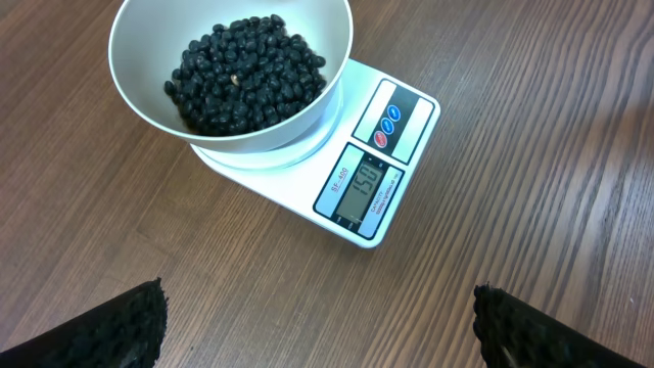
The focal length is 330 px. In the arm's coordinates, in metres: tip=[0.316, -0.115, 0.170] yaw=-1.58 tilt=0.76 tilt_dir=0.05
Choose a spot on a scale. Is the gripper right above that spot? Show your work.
Scale: pixel (373, 184)
Where the gripper would land: (338, 293)
Offset right in the image ≈ 0.029 m
Offset up in the image ≈ 0.088 m
Image right, in the arm's axes = (cos(yaw), sin(yaw)) = (cos(-1.58), sin(-1.58)) = (-0.009, -1.000)
Image up, in the arm's axes = (-sin(yaw), cos(yaw)) = (1.000, -0.009)
Move = offset right × image right + offset up × image up = 0.029 × (-0.009, -1.000) + 0.088 × (1.000, -0.009) = (0.088, -0.030) m
Target = tip + move = (0.316, -0.115) + (0.088, -0.030) = (0.404, -0.145) m
Length of the move = √(0.088² + (-0.030)²) = 0.093 m
Lined up (within 0.02 m)? 0.093 ≥ 0.02, so no
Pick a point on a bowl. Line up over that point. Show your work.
Bowl: pixel (133, 97)
Where the gripper would land: (338, 293)
Offset right in the image ≈ -0.135 m
Offset up in the image ≈ 0.124 m
Image right, in the arm's axes = (cos(yaw), sin(yaw)) = (cos(-1.58), sin(-1.58)) = (-0.009, -1.000)
Image up, in the arm's axes = (-sin(yaw), cos(yaw)) = (1.000, -0.009)
Move = offset right × image right + offset up × image up = -0.135 × (-0.009, -1.000) + 0.124 × (1.000, -0.009) = (0.125, 0.134) m
Target = tip + move = (0.316, -0.115) + (0.125, 0.134) = (0.441, 0.019) m
Length of the move = √(0.125² + 0.134²) = 0.183 m
Lined up already (within 0.02 m)? 0.183 ≥ 0.02, so no
